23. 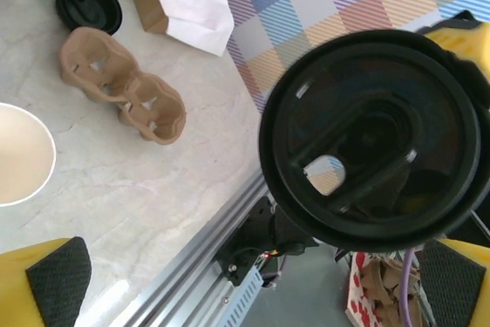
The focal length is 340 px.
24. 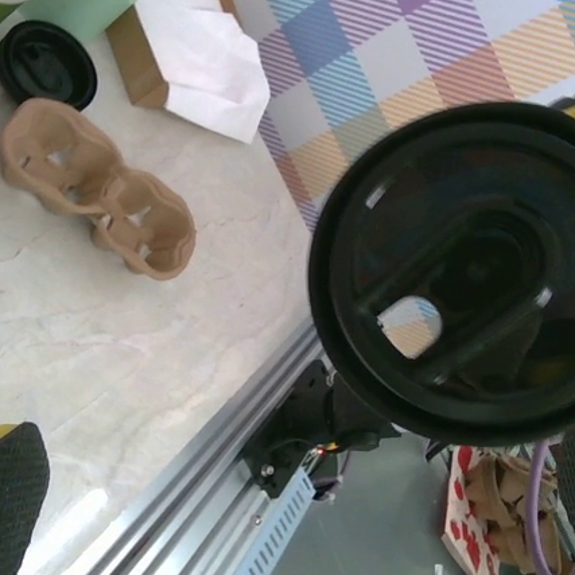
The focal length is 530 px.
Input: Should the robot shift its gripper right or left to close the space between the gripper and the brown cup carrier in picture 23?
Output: left
